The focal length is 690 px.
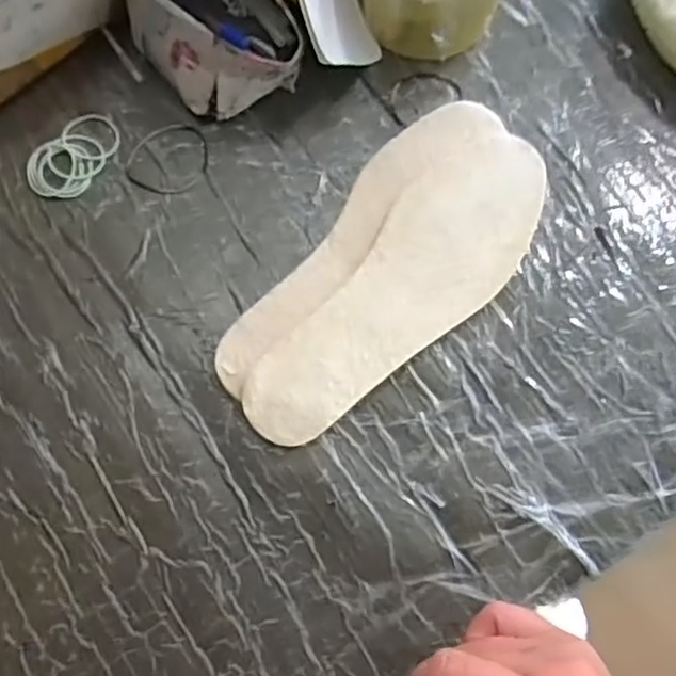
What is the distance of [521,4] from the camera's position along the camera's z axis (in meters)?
0.569

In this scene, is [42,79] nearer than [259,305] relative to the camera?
No

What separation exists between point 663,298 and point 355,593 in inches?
11.68

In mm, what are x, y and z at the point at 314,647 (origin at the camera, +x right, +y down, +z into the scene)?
(-16, 199, 426)

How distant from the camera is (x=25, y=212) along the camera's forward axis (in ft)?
1.663

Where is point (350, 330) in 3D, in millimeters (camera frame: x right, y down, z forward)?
(7, -4, 479)

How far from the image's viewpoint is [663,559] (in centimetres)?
134.1

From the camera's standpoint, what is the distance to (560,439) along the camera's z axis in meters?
0.473

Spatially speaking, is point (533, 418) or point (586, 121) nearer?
point (533, 418)

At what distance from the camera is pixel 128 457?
458 millimetres

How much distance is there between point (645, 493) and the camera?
0.465 meters

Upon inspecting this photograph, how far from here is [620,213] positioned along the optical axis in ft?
1.723

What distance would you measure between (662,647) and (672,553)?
18.2cm

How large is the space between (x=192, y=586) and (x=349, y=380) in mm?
173

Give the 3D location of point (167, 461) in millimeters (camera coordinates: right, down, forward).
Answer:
(-118, 85, 458)

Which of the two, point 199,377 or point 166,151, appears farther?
point 166,151

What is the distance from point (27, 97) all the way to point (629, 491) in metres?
0.526

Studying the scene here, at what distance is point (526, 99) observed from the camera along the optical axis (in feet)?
1.802

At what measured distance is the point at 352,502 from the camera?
1.489 ft

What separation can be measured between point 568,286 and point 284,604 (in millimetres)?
296

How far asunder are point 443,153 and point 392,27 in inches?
4.24
